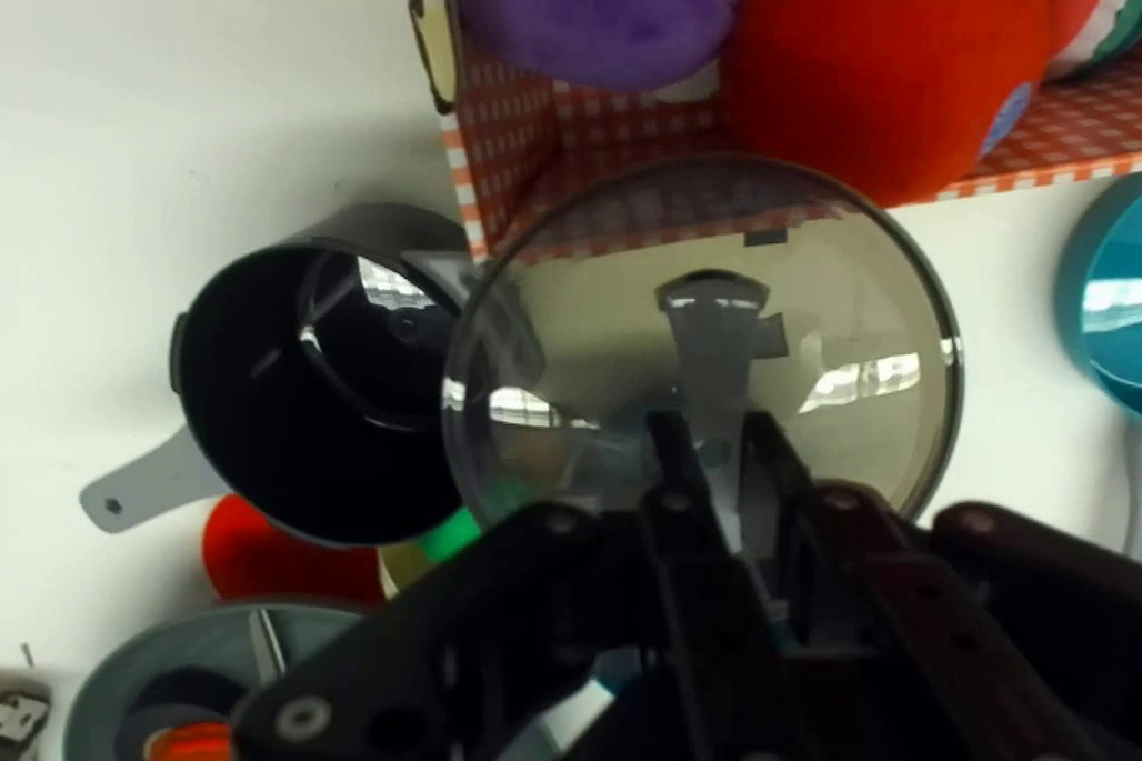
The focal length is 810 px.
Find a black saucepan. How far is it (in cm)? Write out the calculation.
Position in the image: (274, 406)
Endpoints: (270, 520), (282, 242)
Span in the image = sqrt((282 - 270)^2 + (520 - 242)^2) = 278 px
Physical span ≈ 10.2 cm
Distance from the camera = focal length * physical span / span in the image = 810 * 10.2 / 278 = 29.7 cm
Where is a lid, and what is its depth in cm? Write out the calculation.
Position in the image: (619, 328)
Endpoints: (454, 344), (957, 334)
Span in the image = sqrt((957 - 454)^2 + (344 - 334)^2) = 503 px
Physical span ≈ 10.9 cm
Distance from the camera = focal length * physical span / span in the image = 810 * 10.9 / 503 = 17.6 cm
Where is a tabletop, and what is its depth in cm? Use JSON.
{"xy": [64, 161], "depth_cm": 33.7}
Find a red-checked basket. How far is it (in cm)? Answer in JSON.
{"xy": [1097, 169], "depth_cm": 23.0}
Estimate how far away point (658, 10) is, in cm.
19.9
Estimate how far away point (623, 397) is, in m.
0.175
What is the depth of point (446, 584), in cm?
10.6
